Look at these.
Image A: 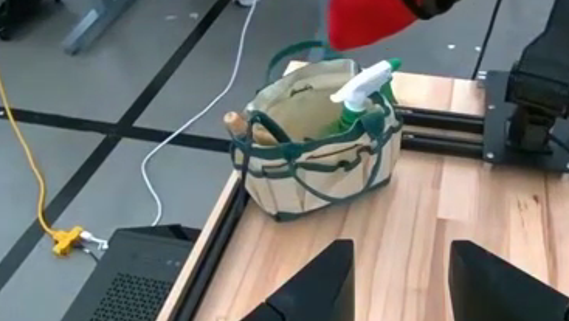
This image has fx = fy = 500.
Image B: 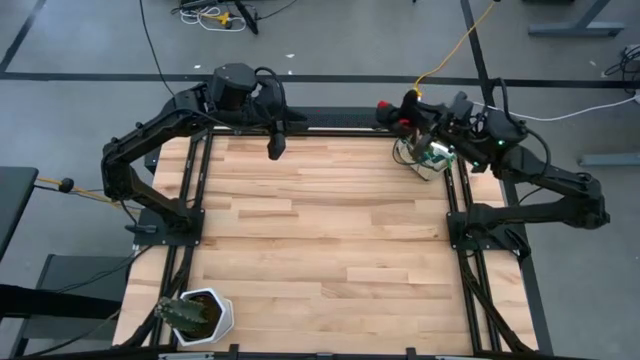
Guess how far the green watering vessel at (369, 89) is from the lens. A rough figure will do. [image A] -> The picture puts the green watering vessel at (369, 89) at a depth of 0.6 meters.
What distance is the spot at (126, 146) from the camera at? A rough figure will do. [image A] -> The camera sees the spot at (126, 146) at a depth of 2.1 meters.
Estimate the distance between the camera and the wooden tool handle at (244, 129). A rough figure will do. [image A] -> Measured from the camera, the wooden tool handle at (244, 129) is 0.6 meters away.
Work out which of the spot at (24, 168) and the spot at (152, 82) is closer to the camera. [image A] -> In the comparison between the spot at (24, 168) and the spot at (152, 82), the closer to the camera is the spot at (24, 168).
